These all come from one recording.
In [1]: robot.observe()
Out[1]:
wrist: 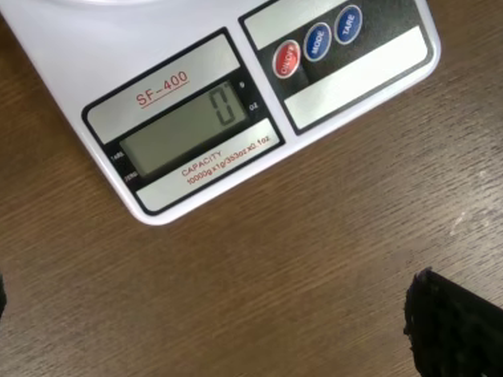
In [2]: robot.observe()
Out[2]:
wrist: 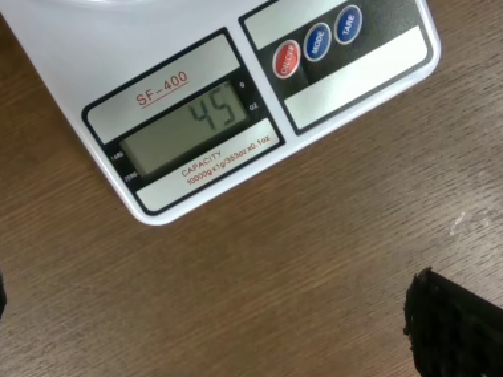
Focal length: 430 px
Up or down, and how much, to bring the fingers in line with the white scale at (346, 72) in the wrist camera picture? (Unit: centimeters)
1.7 cm up

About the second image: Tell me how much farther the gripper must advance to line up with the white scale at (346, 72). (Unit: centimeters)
10.5 cm

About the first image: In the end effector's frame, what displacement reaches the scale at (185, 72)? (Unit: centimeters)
1.1 cm to the left, then 2.0 cm up, then 9.7 cm forward

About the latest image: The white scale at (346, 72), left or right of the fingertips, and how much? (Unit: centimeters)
5.7 cm to the right

